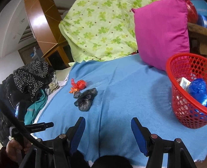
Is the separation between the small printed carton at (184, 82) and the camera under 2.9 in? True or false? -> False
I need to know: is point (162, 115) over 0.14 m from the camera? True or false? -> True
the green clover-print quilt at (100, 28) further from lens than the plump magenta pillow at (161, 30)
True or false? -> True
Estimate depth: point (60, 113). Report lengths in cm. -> Approximately 43.7 cm.
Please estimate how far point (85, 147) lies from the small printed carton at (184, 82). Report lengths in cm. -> My estimate is 36.7 cm.
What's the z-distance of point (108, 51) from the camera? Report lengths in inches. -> It's 37.0 in away.
